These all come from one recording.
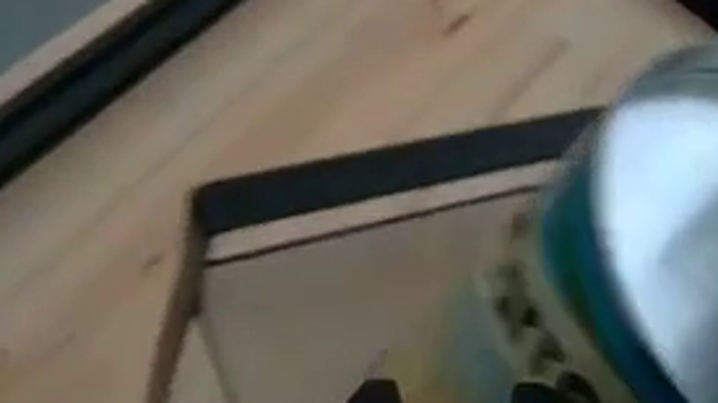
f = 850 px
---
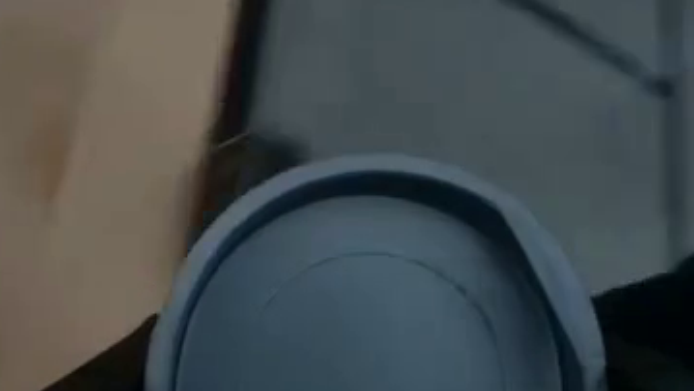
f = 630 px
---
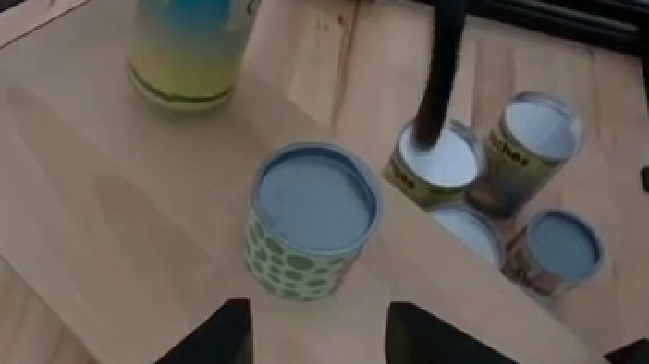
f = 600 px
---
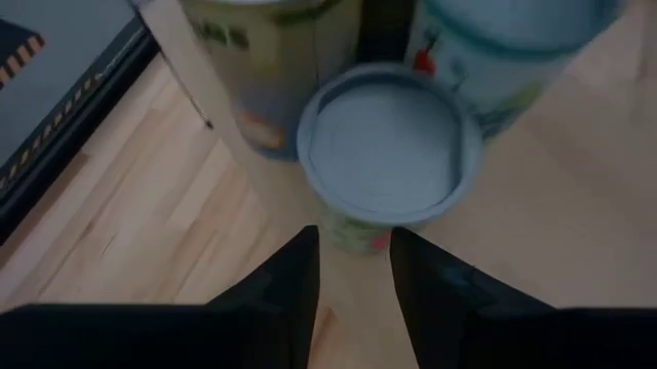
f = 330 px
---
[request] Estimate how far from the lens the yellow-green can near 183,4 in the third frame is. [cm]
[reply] 30.5 cm
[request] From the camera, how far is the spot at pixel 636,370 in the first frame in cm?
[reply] 9.5 cm
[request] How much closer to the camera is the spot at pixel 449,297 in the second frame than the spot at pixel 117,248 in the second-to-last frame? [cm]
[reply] 22.1 cm
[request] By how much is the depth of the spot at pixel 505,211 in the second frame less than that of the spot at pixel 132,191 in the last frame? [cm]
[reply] 23.6 cm
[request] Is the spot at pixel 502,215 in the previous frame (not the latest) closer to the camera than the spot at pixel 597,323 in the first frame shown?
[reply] no
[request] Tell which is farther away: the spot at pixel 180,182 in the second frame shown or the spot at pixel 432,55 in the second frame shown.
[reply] the spot at pixel 432,55 in the second frame shown
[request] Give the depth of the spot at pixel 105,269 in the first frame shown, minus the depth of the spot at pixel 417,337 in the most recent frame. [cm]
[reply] 25.0 cm
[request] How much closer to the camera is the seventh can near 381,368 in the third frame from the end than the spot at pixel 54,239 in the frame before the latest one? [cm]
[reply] 22.1 cm
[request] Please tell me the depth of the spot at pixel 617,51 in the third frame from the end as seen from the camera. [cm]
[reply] 209.2 cm
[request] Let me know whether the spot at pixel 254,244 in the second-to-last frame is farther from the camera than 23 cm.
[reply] yes
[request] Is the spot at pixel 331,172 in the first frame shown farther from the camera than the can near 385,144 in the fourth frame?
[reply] yes
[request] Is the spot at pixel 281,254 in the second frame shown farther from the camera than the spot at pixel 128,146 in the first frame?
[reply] no
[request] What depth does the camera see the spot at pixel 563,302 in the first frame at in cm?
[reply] 10.3 cm
